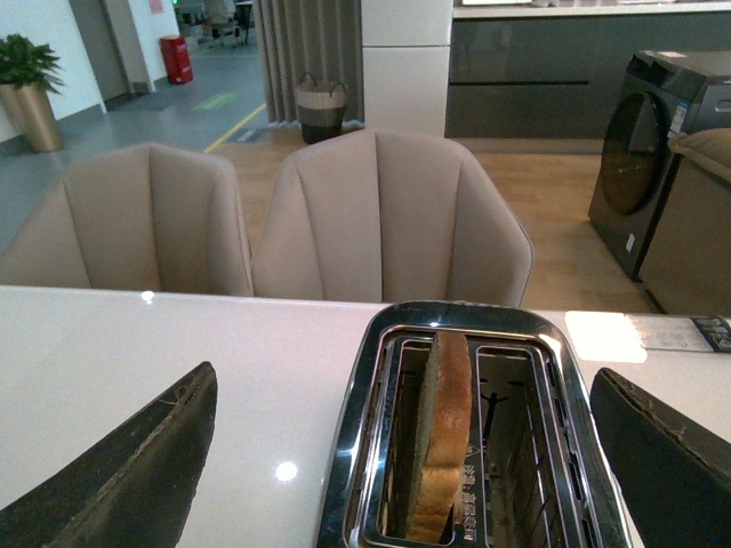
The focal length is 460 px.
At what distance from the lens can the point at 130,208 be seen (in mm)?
835

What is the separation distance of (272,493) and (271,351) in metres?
0.21

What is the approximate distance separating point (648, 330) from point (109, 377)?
0.73 metres

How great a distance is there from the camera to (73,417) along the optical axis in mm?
529

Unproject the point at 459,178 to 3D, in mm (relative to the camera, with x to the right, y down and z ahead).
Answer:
(175, -187, 844)

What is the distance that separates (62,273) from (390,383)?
0.79 meters

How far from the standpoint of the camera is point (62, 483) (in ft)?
0.21

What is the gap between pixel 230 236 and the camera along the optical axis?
768 mm

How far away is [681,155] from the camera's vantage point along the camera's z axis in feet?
5.54

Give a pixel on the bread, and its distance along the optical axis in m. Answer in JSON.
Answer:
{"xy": [444, 428], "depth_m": 0.220}

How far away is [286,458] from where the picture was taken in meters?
0.48

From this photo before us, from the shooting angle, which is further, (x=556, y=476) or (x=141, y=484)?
(x=556, y=476)

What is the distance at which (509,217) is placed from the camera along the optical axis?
817 millimetres

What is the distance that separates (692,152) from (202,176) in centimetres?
164.2

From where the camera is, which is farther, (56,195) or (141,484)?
(56,195)

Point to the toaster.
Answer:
(457, 331)

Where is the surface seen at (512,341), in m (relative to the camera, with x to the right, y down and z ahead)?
(0.107, 0.046, 0.331)

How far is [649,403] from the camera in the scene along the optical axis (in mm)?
85

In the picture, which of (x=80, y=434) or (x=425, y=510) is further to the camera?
(x=80, y=434)
